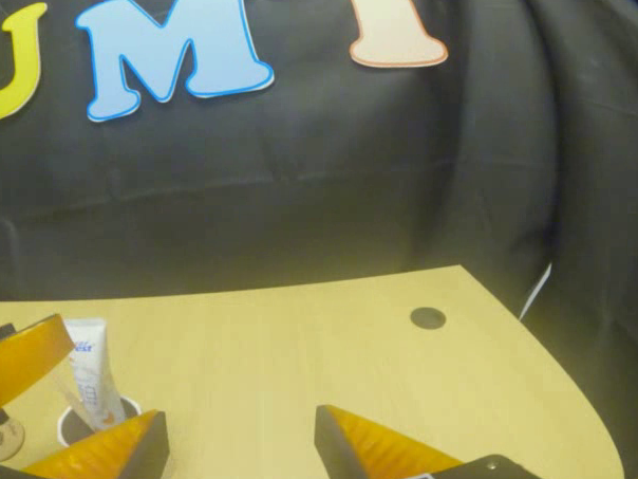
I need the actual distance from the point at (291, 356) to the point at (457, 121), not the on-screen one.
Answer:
53.8 centimetres
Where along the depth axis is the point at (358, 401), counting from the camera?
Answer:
34.3 centimetres
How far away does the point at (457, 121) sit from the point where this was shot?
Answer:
56.7 centimetres
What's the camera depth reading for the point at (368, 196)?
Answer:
61.0 centimetres
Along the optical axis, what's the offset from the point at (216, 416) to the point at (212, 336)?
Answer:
14.5 centimetres
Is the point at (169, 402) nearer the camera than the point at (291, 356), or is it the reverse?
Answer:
the point at (169, 402)
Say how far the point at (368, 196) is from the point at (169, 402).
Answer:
49.0 centimetres
